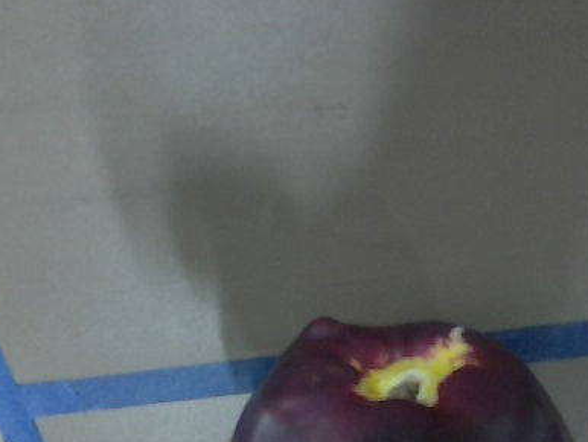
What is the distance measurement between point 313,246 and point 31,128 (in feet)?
0.201

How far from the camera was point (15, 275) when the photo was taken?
0.529 ft

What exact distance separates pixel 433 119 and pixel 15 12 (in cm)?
8.1

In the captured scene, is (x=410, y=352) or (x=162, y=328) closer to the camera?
(x=410, y=352)

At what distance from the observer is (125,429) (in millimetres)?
178

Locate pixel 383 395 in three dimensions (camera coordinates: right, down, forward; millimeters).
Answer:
(17, 34, 134)

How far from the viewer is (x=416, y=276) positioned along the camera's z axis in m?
0.154

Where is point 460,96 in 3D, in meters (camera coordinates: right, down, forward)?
(0.032, -0.024, 0.137)

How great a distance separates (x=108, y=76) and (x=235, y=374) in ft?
0.240

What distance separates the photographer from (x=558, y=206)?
0.475 feet

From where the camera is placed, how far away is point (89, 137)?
14.6cm

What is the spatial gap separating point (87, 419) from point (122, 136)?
76 millimetres

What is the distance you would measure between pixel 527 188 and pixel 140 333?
92 mm

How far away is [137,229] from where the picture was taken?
154 millimetres

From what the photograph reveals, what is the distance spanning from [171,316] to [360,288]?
4.4 centimetres

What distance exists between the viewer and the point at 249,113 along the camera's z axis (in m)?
0.142

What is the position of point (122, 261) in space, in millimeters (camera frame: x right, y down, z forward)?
(-37, 9, 158)

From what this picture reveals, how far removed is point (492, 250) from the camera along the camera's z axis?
150 millimetres

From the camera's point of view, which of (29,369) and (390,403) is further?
(29,369)

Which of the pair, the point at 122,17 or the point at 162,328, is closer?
the point at 122,17

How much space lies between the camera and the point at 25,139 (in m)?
0.148
